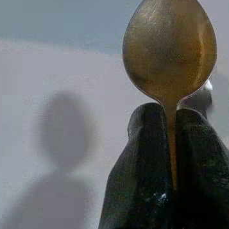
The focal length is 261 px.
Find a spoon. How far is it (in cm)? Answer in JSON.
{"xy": [169, 41], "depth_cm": 11.2}
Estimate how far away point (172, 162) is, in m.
0.080
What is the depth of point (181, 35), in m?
0.112
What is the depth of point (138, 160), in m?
0.065
